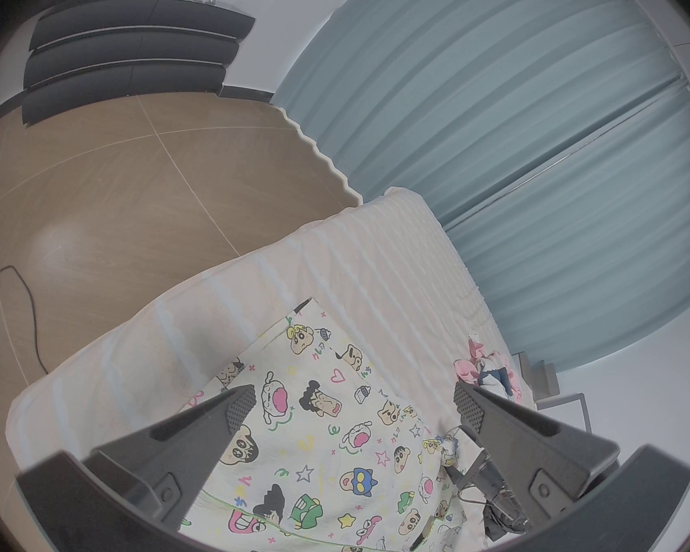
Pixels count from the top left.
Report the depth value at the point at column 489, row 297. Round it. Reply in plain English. Looking through the camera, the point at column 489, row 297 is about 1.35 meters away.
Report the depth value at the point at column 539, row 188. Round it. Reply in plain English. Looking through the camera, the point at column 539, row 188 is about 0.88 meters away.
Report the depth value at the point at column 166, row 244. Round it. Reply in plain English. Looking through the camera, the point at column 166, row 244 is about 0.57 meters away.
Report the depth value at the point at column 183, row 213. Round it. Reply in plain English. Looking through the camera, the point at column 183, row 213 is about 0.65 meters away.
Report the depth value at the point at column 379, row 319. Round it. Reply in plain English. Looking through the camera, the point at column 379, row 319 is about 0.41 meters away.
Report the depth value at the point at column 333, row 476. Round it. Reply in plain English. Looking through the camera, the point at column 333, row 476 is about 0.20 meters away.
